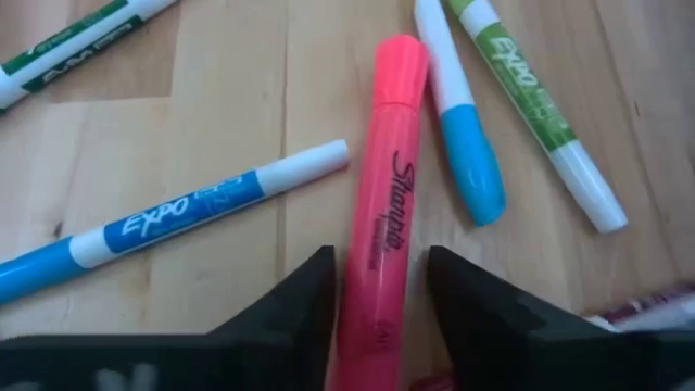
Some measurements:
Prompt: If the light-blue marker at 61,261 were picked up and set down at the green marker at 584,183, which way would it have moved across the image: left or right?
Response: right

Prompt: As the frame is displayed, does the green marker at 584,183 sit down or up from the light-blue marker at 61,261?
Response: up

